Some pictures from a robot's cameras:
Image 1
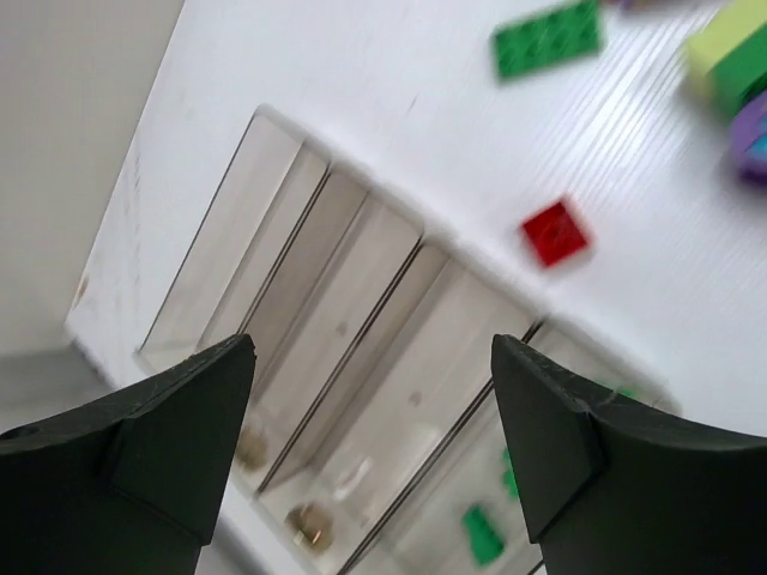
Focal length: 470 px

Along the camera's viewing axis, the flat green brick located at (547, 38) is 0.285 m out.
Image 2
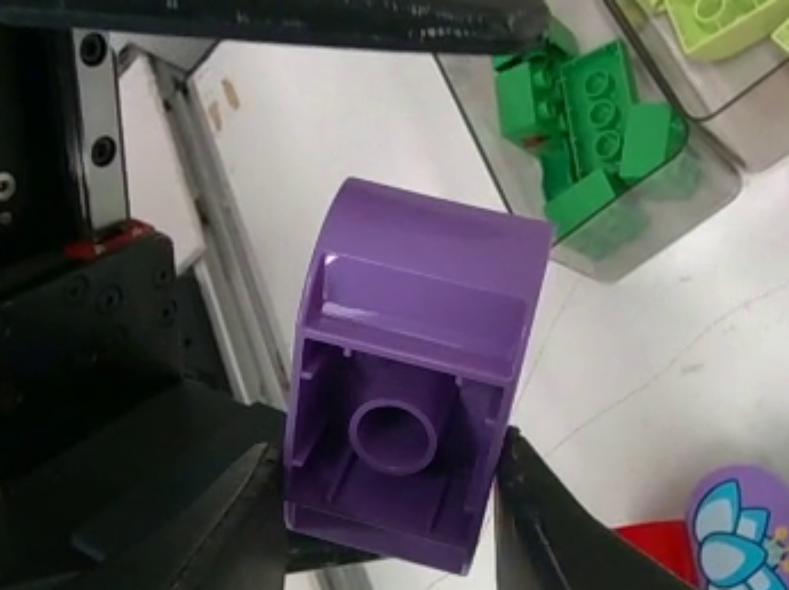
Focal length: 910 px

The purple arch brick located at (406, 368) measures 0.032 m across.
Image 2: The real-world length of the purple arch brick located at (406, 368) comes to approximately 0.056 m.
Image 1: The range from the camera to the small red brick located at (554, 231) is 0.274 m.
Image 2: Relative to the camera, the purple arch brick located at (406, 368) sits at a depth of 0.132 m.
